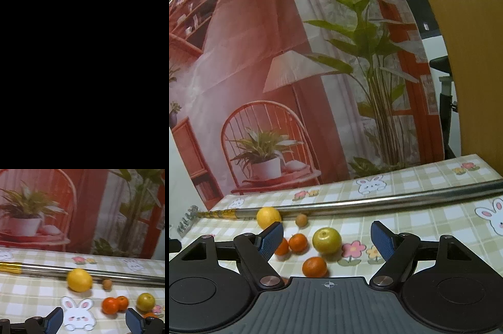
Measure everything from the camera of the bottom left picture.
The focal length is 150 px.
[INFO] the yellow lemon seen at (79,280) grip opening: 2.4 inches.
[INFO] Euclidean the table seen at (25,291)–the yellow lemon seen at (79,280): 5.2 inches.
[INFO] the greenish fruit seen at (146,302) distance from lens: 13.0 inches.
